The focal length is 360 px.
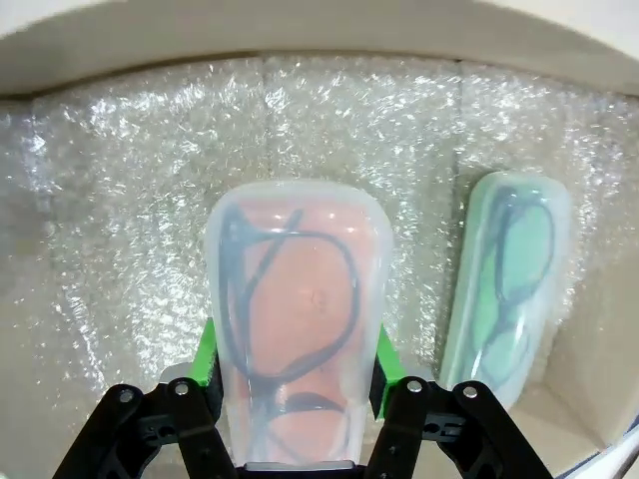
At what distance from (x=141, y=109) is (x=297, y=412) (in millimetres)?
141

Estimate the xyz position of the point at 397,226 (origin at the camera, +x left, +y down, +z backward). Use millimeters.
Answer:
(-39, -11, -180)

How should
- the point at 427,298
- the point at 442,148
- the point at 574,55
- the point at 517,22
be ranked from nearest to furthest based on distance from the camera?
the point at 517,22, the point at 574,55, the point at 442,148, the point at 427,298

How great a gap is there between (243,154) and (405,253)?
0.318 feet

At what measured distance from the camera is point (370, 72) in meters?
0.147

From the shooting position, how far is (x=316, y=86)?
0.481 feet

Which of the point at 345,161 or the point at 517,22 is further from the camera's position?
the point at 345,161

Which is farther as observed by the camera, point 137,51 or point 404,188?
point 404,188

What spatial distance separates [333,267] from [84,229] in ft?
0.416

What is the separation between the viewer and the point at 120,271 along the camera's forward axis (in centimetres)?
16.2

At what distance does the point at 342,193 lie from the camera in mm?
109

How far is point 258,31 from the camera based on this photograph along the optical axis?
0.348ft

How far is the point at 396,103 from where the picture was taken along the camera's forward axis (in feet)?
0.511

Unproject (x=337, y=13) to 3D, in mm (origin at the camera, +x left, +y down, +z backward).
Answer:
(-5, -69, -91)

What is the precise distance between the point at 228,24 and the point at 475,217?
0.455 feet

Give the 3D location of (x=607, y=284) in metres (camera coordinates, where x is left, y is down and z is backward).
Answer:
(-0.200, 0.026, -0.193)

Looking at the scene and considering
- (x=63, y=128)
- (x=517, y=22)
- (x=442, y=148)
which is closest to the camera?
(x=517, y=22)

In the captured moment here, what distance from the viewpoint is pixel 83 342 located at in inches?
6.56

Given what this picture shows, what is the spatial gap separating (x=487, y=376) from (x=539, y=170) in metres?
0.127

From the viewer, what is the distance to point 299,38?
0.387 feet

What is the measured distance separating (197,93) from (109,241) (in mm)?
83

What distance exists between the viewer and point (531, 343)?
0.193m

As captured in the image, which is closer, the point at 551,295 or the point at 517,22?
the point at 517,22
